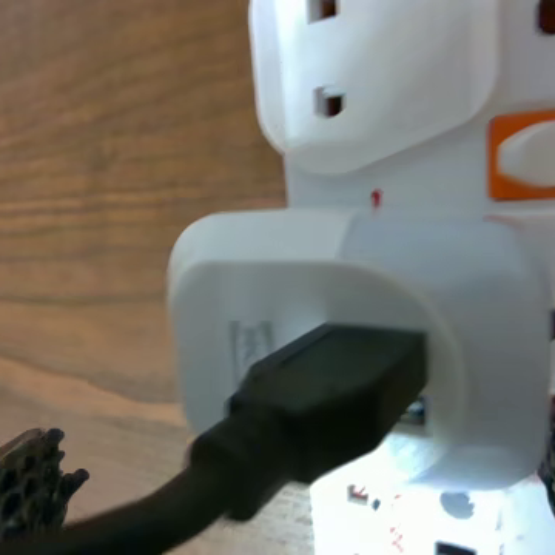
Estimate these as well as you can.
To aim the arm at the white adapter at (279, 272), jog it 0.0 cm right and 3.9 cm up.
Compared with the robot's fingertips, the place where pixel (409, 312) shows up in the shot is higher.
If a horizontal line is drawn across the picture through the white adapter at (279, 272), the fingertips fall below it.
